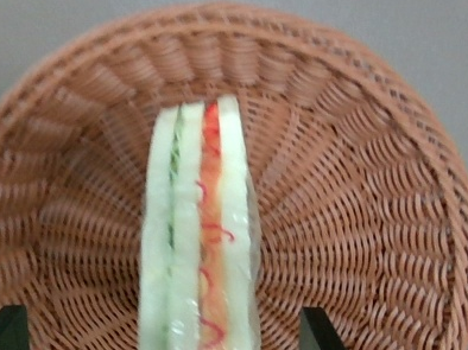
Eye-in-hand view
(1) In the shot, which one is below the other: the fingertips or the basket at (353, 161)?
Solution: the fingertips
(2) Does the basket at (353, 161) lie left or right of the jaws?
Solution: right
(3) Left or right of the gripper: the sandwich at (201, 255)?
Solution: right
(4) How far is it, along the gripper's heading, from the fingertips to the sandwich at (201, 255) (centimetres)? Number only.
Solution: 3.8
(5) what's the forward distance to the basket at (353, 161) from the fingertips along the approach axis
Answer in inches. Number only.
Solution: 4.9
